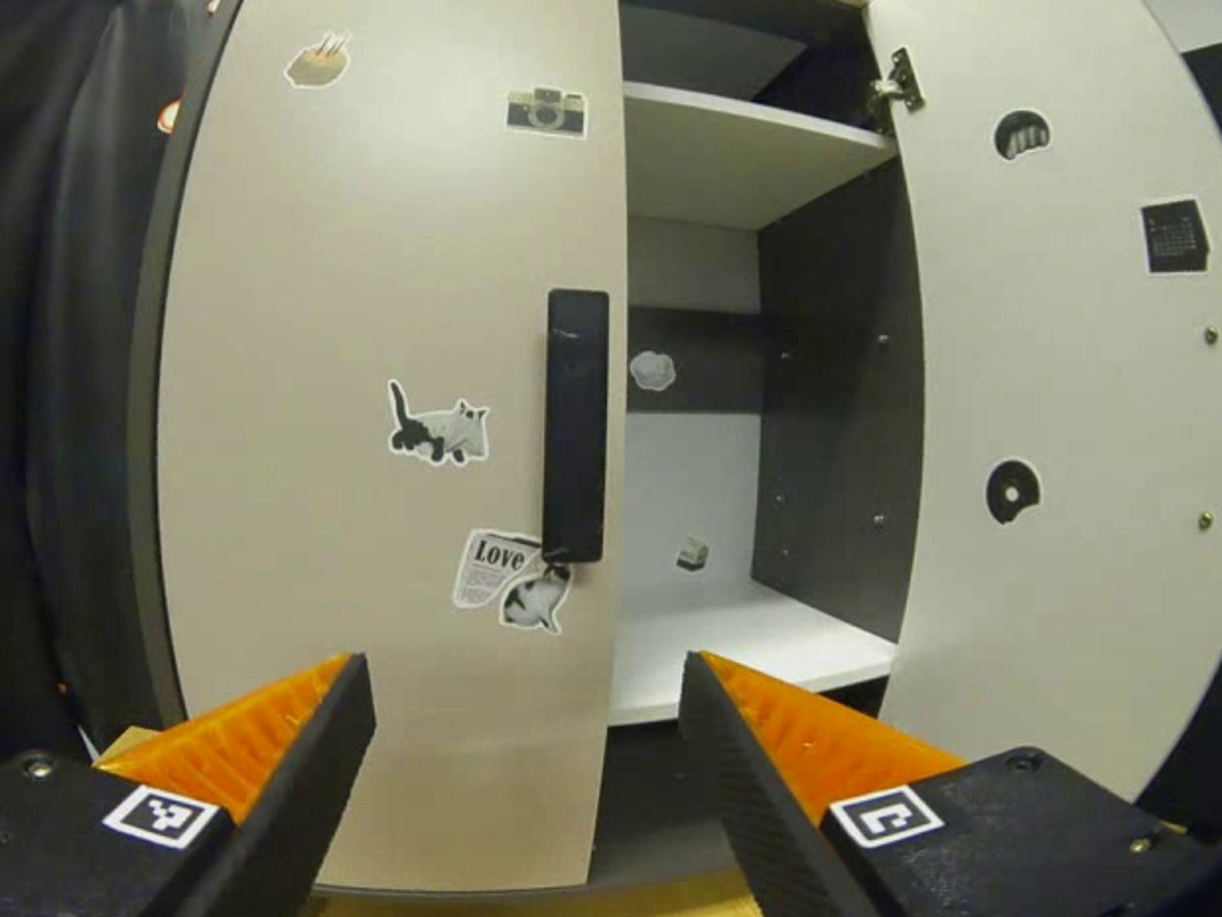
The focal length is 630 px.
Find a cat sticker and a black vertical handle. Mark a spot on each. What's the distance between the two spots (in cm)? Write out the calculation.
Cat sticker: pixel (438, 438), depth: about 32.2 cm
Black vertical handle: pixel (578, 310), depth: about 32.2 cm
Gap across the image: about 10.4 cm
Depth gap = 32.2 - 32.2 = 0.0 cm
Total distance = sqrt(gap across the image^2 + depth gap^2) = sqrt(10.4^2 + 0.0^2) = 10.4 cm
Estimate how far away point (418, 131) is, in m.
0.328
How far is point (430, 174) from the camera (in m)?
0.328
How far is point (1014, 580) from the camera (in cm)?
27.4
